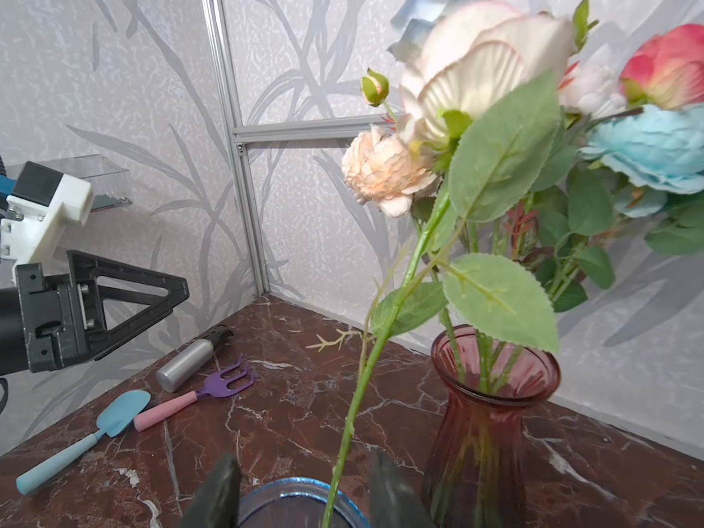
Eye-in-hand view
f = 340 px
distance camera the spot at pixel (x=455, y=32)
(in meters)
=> roughly 0.181 m
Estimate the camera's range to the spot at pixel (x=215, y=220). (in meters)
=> roughly 0.797 m
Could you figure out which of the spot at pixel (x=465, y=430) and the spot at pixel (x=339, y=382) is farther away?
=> the spot at pixel (x=339, y=382)
